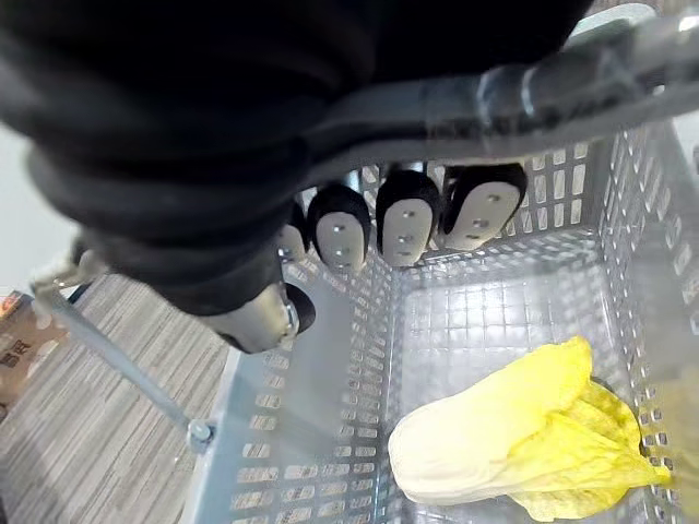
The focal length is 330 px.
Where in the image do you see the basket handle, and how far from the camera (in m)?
[569, 71], 0.050 m

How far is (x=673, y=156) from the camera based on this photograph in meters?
0.124

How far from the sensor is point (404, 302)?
1.262ft

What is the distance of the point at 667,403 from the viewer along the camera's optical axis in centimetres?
14.7

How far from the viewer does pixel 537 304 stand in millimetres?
321

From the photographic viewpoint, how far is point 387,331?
0.364 meters

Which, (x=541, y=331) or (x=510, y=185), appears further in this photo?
(x=541, y=331)

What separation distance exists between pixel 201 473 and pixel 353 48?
182 mm

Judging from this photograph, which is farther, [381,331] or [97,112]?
[381,331]

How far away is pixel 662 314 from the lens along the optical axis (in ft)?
0.480

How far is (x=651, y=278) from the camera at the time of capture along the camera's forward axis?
0.512 ft

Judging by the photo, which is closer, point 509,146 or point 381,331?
point 509,146

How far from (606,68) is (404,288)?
1.145ft

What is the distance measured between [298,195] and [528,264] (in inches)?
12.59

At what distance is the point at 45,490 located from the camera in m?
1.050

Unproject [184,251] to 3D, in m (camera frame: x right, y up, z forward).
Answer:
(-0.029, 0.004, 0.062)

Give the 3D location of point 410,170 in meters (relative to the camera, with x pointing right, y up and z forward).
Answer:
(0.019, 0.028, 0.090)
